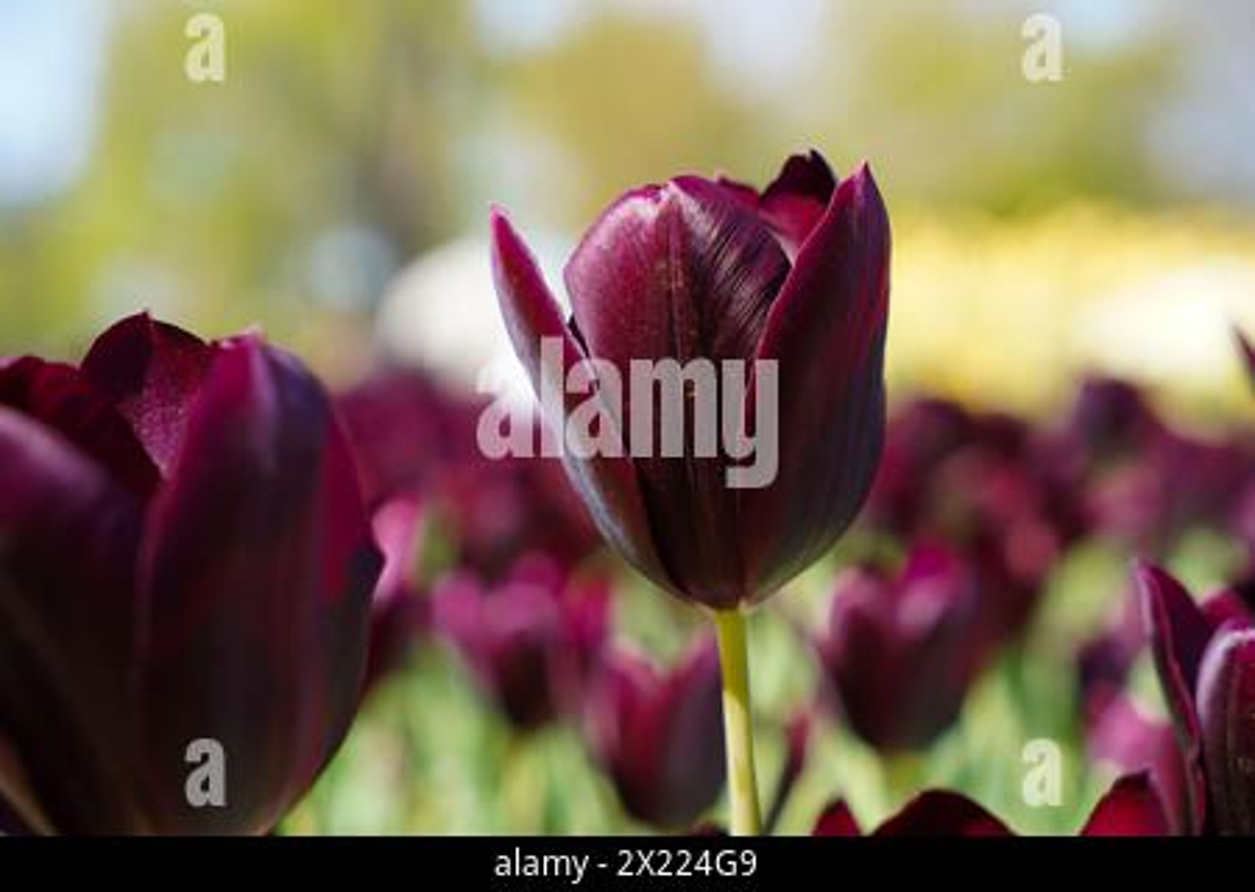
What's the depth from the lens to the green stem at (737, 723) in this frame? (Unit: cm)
42.8 centimetres.

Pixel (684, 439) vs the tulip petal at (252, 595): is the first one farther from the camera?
Yes.

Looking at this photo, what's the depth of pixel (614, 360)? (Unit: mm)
About 431 millimetres.

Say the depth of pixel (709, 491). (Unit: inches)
I'd say 17.0 inches.

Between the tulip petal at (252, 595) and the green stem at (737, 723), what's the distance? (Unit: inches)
Around 3.3 inches, point to point.

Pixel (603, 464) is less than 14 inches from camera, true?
No.

